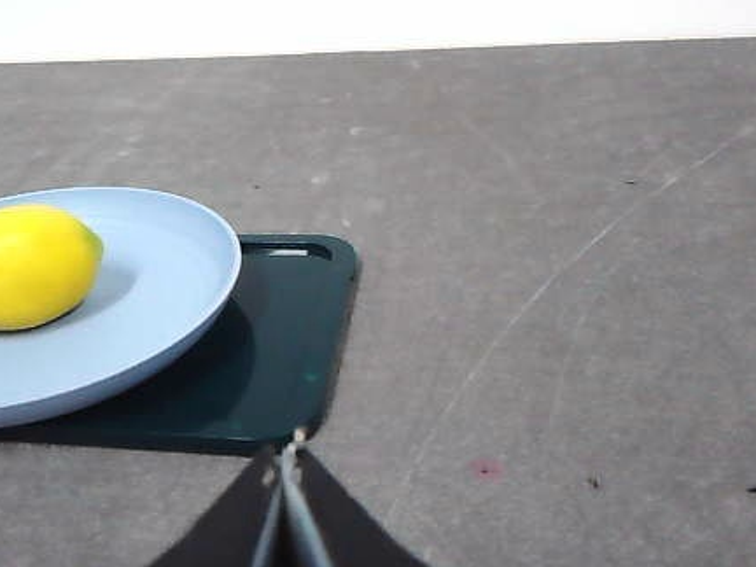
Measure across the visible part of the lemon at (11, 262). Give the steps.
True span ~ 5.5 cm
Endpoints: (11, 207), (11, 329)
Apparent span = 329 - 207 = 122 px
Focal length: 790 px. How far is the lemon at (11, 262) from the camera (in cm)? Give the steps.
Distance from the camera = focal length * true span / apparent span = 790 * 5.5 / 122 = 35.6 cm
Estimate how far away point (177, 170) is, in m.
0.538
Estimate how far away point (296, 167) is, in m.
0.527
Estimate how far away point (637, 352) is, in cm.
33.6
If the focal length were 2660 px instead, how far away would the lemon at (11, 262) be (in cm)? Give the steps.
Distance from the camera = focal length * true span / apparent span = 2660 * 5.5 / 122 = 119.9 cm
